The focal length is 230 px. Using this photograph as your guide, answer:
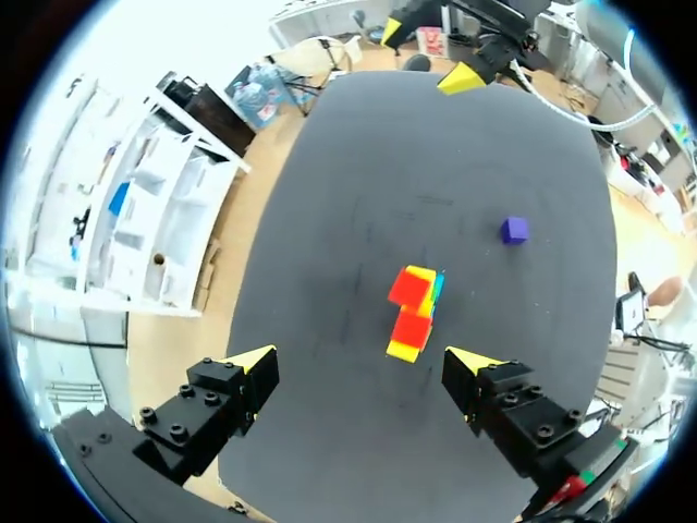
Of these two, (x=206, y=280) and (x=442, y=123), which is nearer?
(x=442, y=123)

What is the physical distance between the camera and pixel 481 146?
323 millimetres

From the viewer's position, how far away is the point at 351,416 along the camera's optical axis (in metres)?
0.292

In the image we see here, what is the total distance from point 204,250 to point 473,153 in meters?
1.505

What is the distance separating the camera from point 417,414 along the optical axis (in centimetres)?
27.0

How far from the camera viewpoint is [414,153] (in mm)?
352

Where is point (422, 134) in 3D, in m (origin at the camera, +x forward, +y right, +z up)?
(0.357, 0.114, 0.239)

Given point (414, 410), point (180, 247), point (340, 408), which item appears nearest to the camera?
point (414, 410)

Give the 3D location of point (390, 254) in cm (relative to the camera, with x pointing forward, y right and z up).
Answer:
(32.8, 4.5, 1.7)

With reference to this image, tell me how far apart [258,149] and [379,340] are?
170.4cm

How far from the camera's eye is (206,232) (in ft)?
4.015

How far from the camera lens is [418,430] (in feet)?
0.862

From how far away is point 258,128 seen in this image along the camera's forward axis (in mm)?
1486

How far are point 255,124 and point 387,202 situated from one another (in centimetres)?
174.2

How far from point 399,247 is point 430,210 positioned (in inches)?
2.96

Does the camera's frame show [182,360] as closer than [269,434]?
No

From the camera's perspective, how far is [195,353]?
4.109 feet

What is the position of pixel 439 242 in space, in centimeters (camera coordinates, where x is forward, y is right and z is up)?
(31.3, 11.4, 3.4)

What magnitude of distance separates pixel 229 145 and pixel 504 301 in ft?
5.906

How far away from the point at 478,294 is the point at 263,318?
0.341 m

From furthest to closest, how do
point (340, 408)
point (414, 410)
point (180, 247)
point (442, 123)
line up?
point (180, 247), point (442, 123), point (340, 408), point (414, 410)

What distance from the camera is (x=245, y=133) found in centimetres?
140.6

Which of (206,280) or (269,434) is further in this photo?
(206,280)
